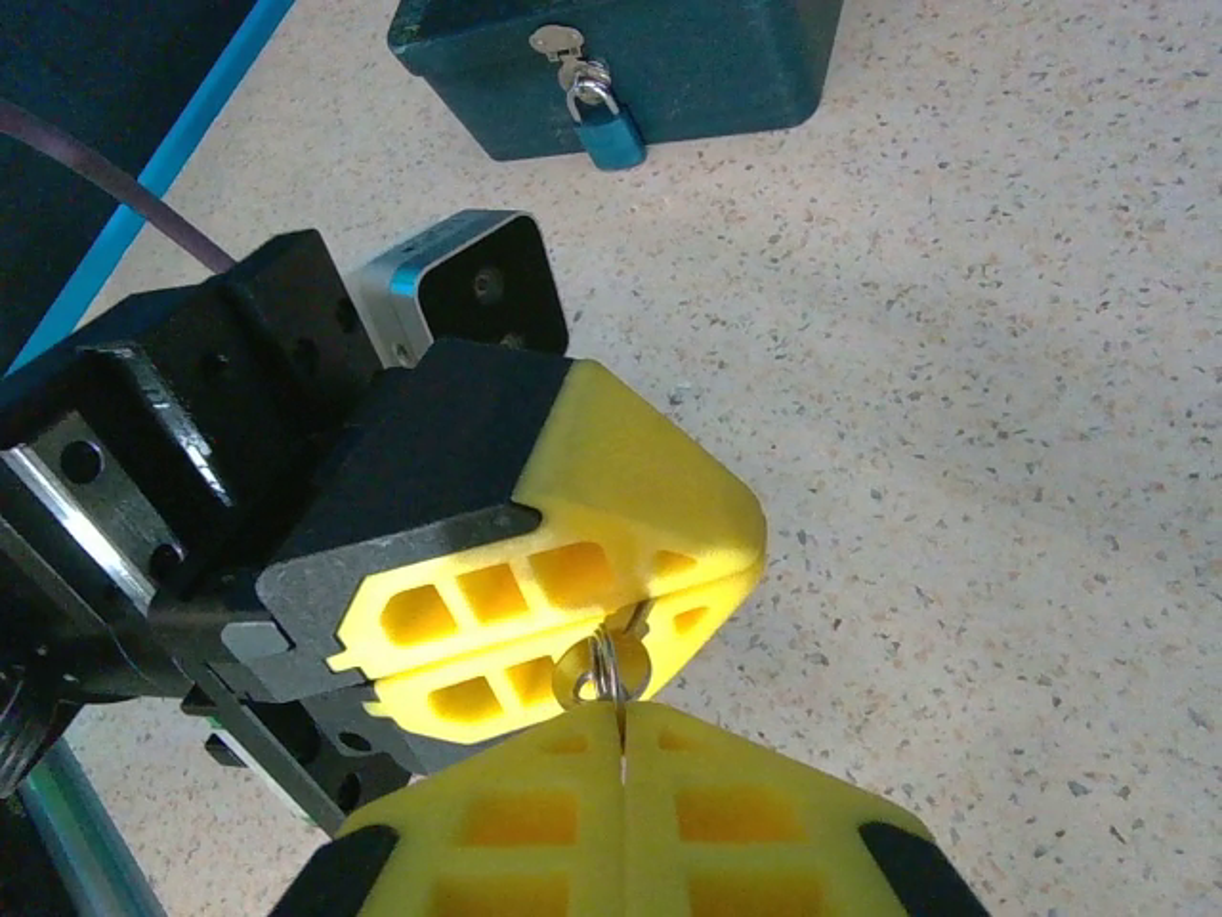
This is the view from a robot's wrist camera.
Operator: How long is the padlock physically in inches? Just the number.
Robot: 1.7
Operator: Tell me the width of the padlock in the real world. Report lengths in inches. Just the number.
Robot: 0.9
Operator: How far into the scene is the padlock, counting from the camera in inches? Just the number.
Robot: 12.3
